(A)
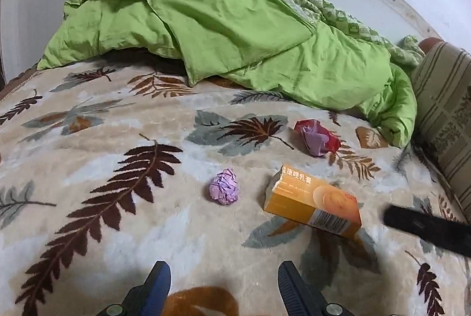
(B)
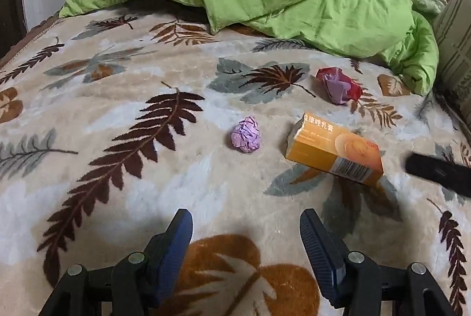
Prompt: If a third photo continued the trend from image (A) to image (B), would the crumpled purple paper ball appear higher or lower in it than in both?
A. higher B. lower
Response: A

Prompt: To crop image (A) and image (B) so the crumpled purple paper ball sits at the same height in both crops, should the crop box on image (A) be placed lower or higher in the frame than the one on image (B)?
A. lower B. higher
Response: A

